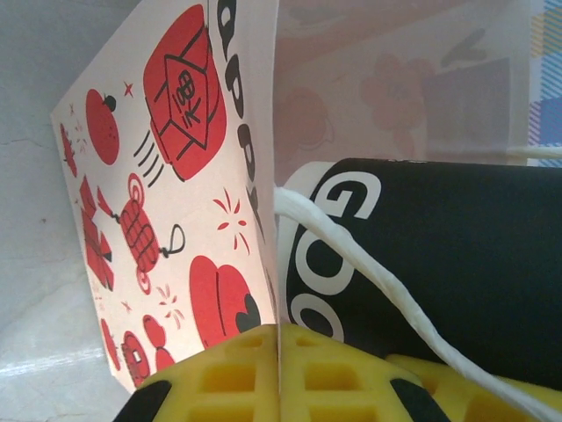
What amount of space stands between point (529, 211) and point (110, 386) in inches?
12.66

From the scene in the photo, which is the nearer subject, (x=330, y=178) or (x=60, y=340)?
(x=330, y=178)

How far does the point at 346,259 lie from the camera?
87 millimetres

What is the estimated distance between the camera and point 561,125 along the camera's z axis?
65.3 cm

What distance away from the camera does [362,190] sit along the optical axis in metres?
0.10

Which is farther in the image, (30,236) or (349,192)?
(30,236)

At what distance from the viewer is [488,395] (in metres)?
0.07

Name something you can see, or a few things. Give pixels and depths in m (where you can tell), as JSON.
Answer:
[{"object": "cup", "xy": [421, 255], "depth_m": 0.081}, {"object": "printed wall", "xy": [176, 176]}]

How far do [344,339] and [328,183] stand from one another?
44mm

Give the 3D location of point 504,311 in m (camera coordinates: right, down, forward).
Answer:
(0.047, 0.021, 0.071)

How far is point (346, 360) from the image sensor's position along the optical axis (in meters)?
0.07

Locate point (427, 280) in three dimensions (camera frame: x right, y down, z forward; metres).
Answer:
(0.035, 0.016, 0.079)

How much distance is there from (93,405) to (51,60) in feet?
0.90

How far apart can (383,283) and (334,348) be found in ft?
0.06

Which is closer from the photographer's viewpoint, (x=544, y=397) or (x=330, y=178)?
(x=544, y=397)

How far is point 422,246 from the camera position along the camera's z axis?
8.2cm

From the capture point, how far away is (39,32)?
0.25 m

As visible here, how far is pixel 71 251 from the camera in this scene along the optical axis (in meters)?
0.27
